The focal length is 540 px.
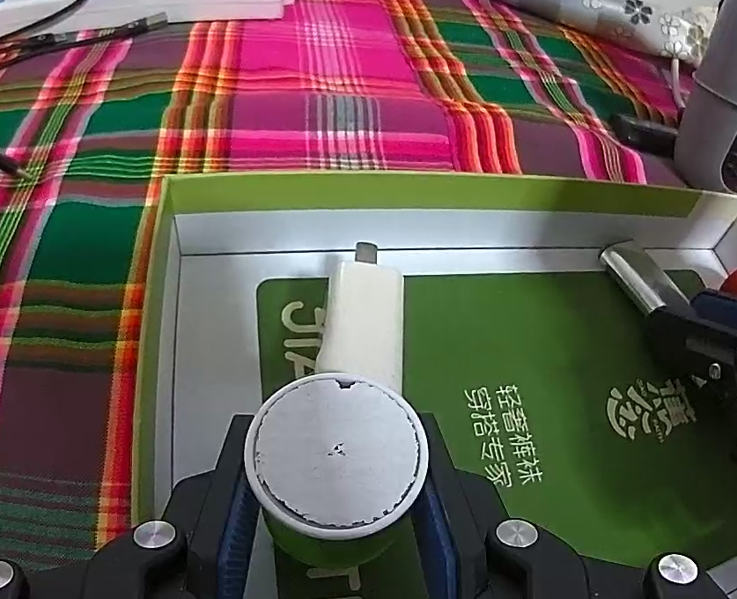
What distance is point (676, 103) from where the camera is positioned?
327 mm

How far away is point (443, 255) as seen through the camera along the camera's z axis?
187 mm

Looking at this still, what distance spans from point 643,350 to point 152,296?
0.532 feet

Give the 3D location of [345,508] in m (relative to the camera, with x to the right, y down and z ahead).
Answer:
(-0.004, 0.036, 0.090)

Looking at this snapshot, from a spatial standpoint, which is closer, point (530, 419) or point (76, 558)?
point (76, 558)

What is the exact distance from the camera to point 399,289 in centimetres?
13.8

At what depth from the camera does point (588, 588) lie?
67 mm

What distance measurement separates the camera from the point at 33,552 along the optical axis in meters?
0.108

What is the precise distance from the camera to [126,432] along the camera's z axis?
0.134m

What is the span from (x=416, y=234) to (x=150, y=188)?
0.332 feet

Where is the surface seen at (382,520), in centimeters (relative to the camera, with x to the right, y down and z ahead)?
(0.3, 3.8, 8.9)

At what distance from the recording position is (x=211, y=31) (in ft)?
0.907

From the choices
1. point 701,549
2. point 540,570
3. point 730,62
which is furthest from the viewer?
point 730,62

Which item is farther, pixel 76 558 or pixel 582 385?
pixel 582 385

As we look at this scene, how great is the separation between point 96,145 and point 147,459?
0.152 metres

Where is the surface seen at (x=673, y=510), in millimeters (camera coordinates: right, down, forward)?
(97, 66, 142)

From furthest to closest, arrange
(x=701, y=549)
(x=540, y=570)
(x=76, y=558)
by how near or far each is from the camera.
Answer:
(x=701, y=549) > (x=76, y=558) > (x=540, y=570)

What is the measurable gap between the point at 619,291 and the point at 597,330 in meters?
0.025

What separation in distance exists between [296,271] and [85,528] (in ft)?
0.332

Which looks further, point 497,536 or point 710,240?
point 710,240

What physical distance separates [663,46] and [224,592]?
448 millimetres

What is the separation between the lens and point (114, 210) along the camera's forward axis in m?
0.180

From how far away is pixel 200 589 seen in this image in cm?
7.0
